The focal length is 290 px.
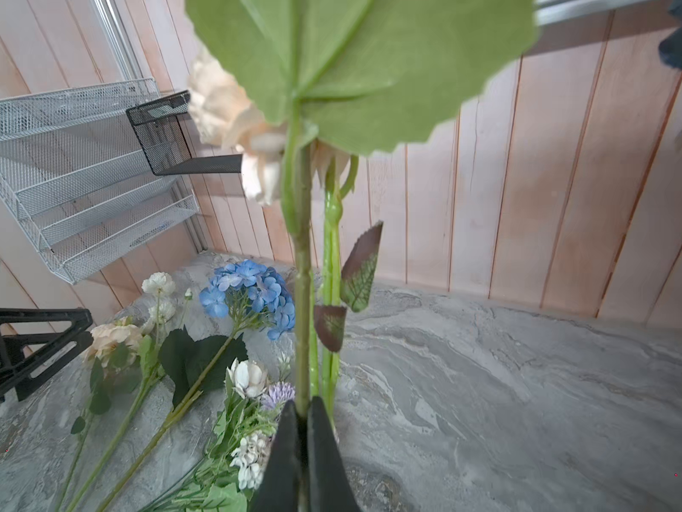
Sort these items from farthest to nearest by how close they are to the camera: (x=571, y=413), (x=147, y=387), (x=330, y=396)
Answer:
1. (x=147, y=387)
2. (x=571, y=413)
3. (x=330, y=396)

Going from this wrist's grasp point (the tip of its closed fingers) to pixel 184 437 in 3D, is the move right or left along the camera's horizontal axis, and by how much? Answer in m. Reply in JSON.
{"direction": "left", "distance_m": 0.200}

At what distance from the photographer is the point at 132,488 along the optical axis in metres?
0.319

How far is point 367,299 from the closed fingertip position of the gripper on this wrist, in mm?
51

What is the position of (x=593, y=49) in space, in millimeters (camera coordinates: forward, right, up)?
(365, 279, 218)

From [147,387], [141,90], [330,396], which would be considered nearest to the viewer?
[330,396]

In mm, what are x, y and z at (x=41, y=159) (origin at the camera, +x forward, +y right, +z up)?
(495, -613, 186)

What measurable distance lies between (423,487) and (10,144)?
83.3 centimetres

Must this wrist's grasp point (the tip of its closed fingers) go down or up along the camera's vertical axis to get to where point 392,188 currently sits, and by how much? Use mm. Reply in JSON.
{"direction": "up", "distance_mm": 164}

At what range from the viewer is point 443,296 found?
1.768 ft

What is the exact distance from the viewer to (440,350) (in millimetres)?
445

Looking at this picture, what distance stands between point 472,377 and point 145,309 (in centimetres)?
66.6

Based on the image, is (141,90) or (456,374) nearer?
(456,374)

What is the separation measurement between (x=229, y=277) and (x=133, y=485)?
0.890 ft

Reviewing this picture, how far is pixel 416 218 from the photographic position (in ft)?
1.780

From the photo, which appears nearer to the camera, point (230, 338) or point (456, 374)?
point (456, 374)

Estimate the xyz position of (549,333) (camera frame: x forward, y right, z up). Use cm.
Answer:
(45.5, 28.9, -10.2)

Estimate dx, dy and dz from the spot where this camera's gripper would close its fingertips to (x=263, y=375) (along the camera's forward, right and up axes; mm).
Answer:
(233, -78, -82)

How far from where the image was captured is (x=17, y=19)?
45.4 cm

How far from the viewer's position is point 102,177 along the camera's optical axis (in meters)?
0.531

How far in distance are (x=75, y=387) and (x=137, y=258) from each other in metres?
0.342

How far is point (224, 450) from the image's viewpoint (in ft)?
0.927

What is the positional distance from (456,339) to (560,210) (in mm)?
224

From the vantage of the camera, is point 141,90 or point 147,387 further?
point 141,90

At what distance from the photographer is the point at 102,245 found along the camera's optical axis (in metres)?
0.537

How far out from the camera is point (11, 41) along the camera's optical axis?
0.450m

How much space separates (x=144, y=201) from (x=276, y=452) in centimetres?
76.5
